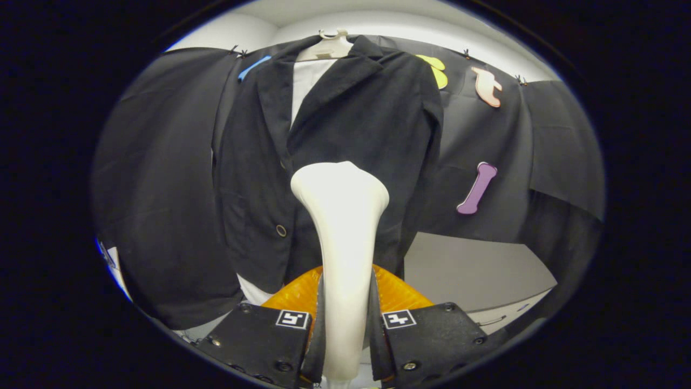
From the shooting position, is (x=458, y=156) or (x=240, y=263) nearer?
(x=240, y=263)

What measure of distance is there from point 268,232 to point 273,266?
0.259 feet

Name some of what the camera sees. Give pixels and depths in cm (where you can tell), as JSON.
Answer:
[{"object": "pale hanger", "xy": [326, 47]}, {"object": "white shirt", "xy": [305, 86], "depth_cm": 23.9}, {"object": "black cloth wall", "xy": [162, 179]}, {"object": "light grey wall panel", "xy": [475, 270]}, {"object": "garment steamer", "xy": [341, 215], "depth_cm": 13.1}, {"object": "black jacket", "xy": [345, 125], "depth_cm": 22.7}]

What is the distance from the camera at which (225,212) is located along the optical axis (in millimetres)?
285

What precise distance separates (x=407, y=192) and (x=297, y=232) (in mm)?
186

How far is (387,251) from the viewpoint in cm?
27.0

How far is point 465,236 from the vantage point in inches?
28.91

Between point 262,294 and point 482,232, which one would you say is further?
point 482,232

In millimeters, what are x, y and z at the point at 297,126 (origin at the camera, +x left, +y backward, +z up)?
(76, -224, 117)

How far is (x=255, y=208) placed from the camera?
0.27 meters

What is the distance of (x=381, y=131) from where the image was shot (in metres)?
0.23

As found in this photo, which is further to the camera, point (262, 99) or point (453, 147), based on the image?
point (453, 147)

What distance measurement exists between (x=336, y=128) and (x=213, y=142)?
2.975 feet

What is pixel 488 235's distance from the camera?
2.211ft

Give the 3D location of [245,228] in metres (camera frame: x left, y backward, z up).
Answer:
(0.199, -0.283, -0.068)

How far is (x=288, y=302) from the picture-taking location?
7.7 cm

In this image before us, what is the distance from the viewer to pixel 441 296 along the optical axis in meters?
0.22

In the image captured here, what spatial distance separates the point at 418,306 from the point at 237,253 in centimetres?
37.3
